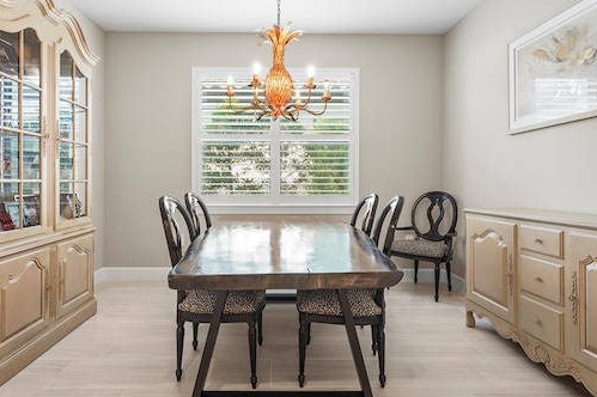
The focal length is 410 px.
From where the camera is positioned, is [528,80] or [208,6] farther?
[208,6]

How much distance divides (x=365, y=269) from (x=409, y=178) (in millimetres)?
3214

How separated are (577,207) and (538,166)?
479 mm

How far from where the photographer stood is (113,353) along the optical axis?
8.28 feet

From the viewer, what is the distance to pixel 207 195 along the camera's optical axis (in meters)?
4.48

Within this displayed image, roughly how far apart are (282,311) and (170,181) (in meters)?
1.98

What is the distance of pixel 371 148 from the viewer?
4591 millimetres

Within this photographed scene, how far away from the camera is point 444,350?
8.78 feet

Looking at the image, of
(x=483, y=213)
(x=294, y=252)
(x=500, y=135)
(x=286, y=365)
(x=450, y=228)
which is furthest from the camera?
(x=450, y=228)

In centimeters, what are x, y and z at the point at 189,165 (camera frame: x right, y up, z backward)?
(-120, 36, -444)

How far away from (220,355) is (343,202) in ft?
8.14

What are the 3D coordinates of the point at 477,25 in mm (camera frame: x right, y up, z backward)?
(1660, 1608, -3904)

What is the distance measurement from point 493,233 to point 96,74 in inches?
155

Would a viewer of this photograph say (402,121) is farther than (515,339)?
Yes

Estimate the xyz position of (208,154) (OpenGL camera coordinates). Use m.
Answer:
(-1.00, 0.48, -4.48)

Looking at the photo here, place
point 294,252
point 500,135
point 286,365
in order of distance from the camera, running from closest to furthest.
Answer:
point 294,252 < point 286,365 < point 500,135

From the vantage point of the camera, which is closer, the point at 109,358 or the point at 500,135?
the point at 109,358

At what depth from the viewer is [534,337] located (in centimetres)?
238

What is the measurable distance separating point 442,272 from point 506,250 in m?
2.02

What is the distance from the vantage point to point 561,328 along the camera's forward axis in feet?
7.11

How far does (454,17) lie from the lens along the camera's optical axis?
4149mm

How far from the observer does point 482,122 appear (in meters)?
3.84

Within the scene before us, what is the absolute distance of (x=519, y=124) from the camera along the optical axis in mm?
3251
